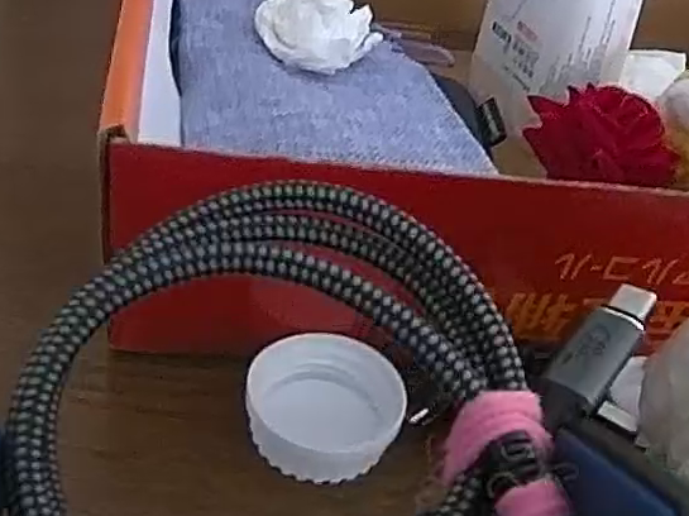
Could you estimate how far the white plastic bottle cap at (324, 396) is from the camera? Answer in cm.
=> 23.9 cm.
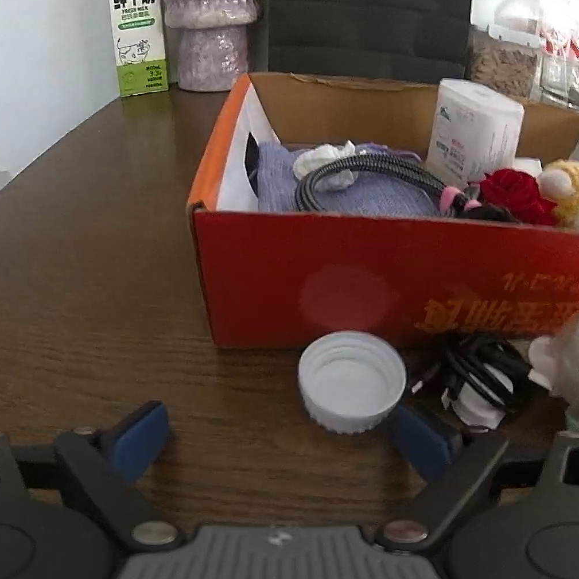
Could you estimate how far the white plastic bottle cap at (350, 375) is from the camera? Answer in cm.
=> 16.1 cm.
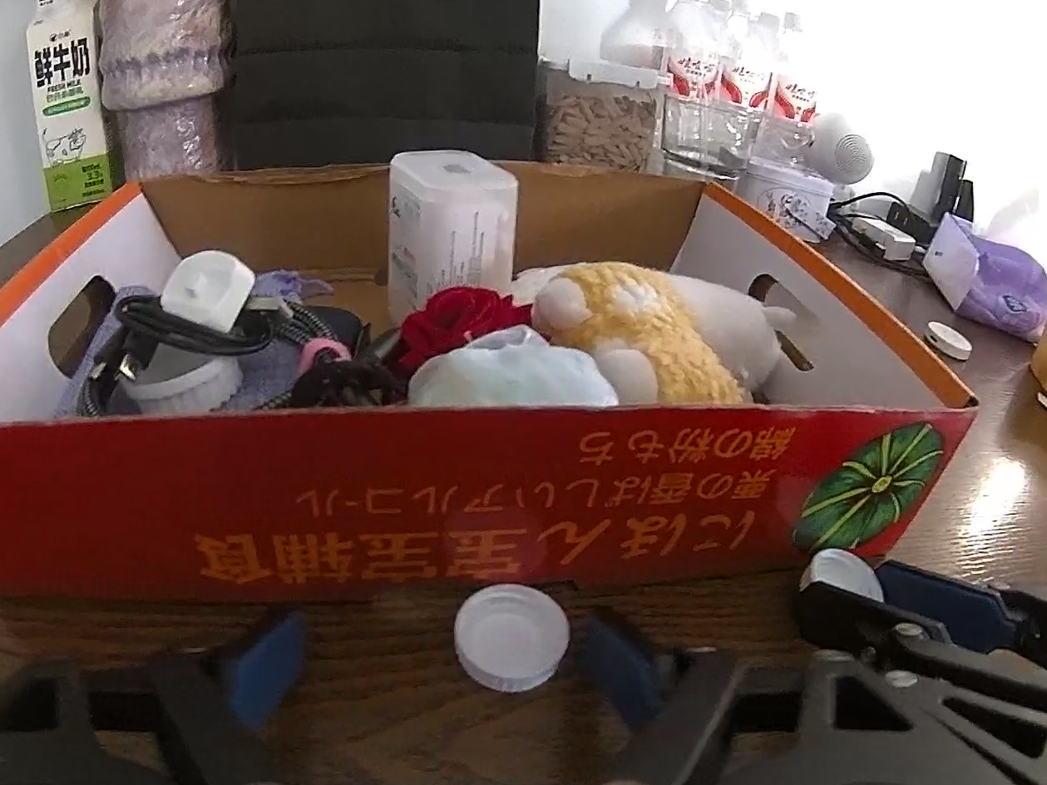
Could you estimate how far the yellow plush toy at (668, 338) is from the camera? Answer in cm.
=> 19.0 cm.
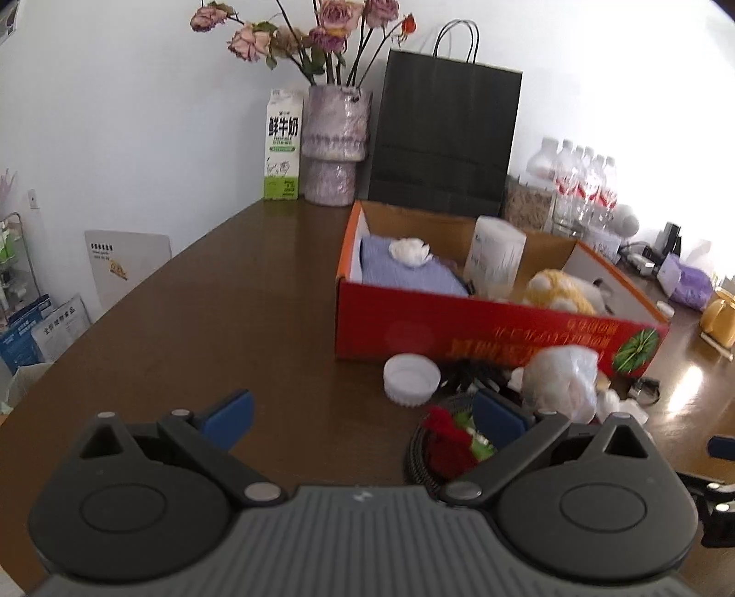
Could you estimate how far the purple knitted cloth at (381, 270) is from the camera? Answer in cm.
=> 31.4 cm.
